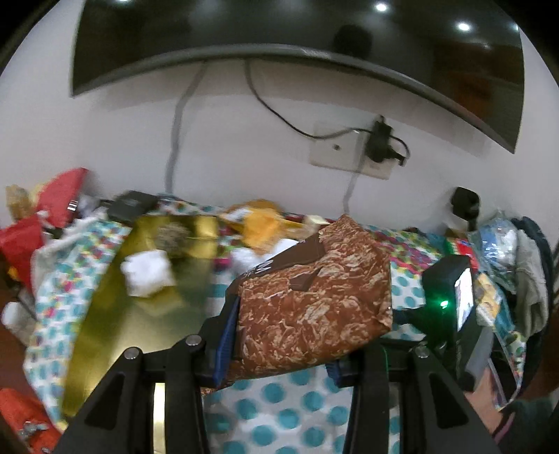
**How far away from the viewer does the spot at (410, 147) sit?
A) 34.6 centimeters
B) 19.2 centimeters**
A

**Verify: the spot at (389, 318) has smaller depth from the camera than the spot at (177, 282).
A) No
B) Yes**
B

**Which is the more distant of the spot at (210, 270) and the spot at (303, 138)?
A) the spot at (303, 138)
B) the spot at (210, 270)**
A

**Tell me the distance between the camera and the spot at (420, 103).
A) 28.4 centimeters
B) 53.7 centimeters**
A

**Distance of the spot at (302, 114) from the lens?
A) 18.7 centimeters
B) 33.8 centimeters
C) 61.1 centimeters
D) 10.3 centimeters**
B

